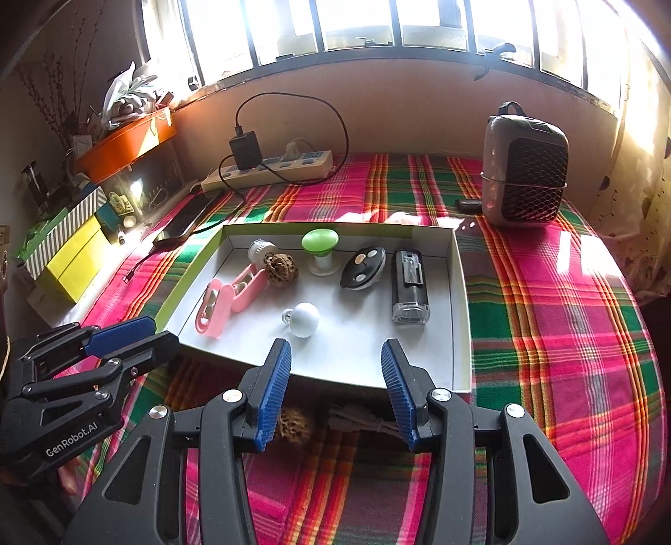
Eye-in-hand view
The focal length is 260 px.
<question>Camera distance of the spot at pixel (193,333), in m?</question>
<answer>0.209 m.</answer>
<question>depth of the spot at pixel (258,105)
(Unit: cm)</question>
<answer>41.7 cm.</answer>
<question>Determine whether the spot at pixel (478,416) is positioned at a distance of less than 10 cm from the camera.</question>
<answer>Yep.</answer>
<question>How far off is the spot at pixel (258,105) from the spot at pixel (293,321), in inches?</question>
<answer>18.5 in.</answer>
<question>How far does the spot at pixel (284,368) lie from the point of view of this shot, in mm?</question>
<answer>105 mm.</answer>
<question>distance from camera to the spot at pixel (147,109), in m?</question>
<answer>0.329 m.</answer>
